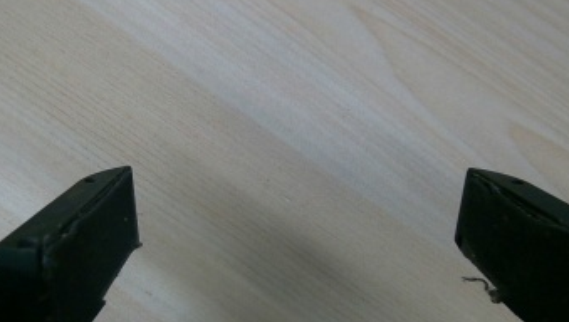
Operator: Quick check: how far is the spot at pixel column 163, row 36 from the spot at pixel column 54, row 116, in cm? No need to be exact.
Robot: 5cm
Operator: Distance to the spot at pixel column 521, row 103 exceeds distance to the spot at pixel column 289, row 287 by how much, in cm? No need to be exact.
Robot: 3cm
Operator: Distance between the spot at pixel column 76, row 146 and the spot at pixel column 264, row 213 please
[cm] No need to be exact.
Robot: 8cm
Operator: For the log: distance between the spot at pixel column 521, row 103 and the spot at pixel column 289, row 287, in cm? No need to be exact.
Robot: 13cm
Operator: Depth estimate for the spot at pixel column 193, row 240, please. [cm] No need to be exact.
Robot: 14cm
Operator: What's the range from the camera to the spot at pixel column 264, row 213, in cm? No need to be exact.
Robot: 14cm
Operator: From this vantage point, how far off is the spot at pixel column 76, row 146, in cm? No need to be exact.
Robot: 14cm
Operator: How far does the spot at pixel column 54, row 116 lie from the point of view of this shot, in cm? No need to be exact.
Robot: 14cm
